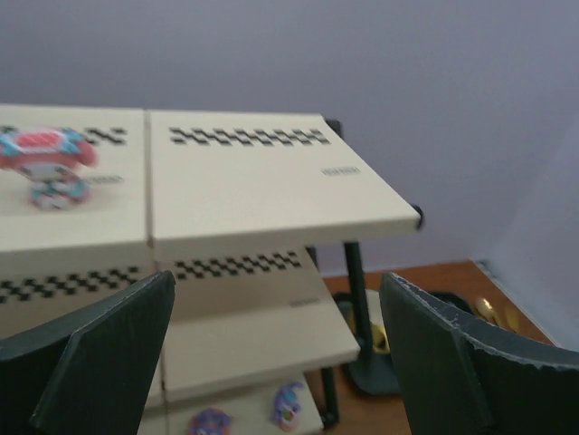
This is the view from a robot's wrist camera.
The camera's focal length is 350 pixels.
Which is the far one, the point at (491, 59) or the point at (545, 209)?
a: the point at (545, 209)
b: the point at (491, 59)
Answer: a: the point at (545, 209)
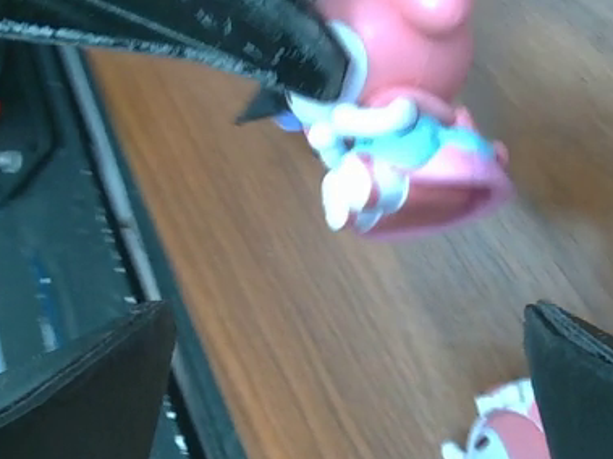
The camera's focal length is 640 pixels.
Which is the far one, the point at (76, 438) or the point at (552, 238)?
a: the point at (76, 438)
b: the point at (552, 238)
Answer: b: the point at (552, 238)
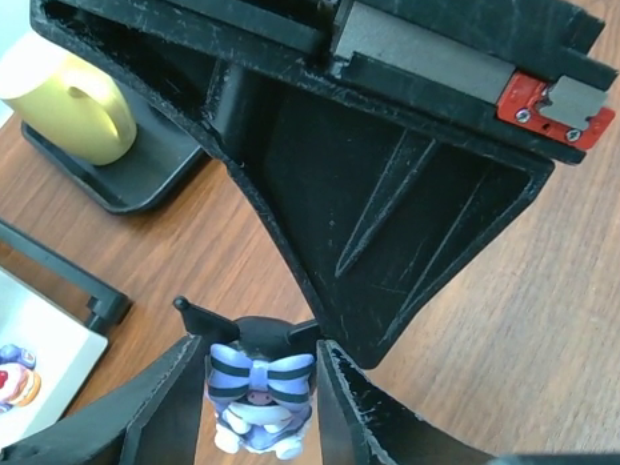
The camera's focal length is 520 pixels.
Which is the far one, the point at (531, 232) or the point at (591, 351)?
a: the point at (591, 351)
b: the point at (531, 232)
Answer: b: the point at (531, 232)
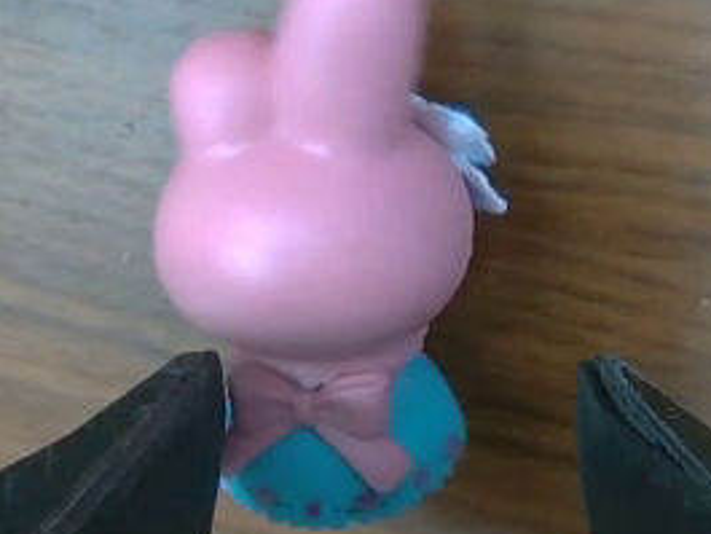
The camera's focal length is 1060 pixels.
Which is the far one, the point at (610, 495) or the point at (14, 417)?
a: the point at (610, 495)
b: the point at (14, 417)
Answer: b: the point at (14, 417)
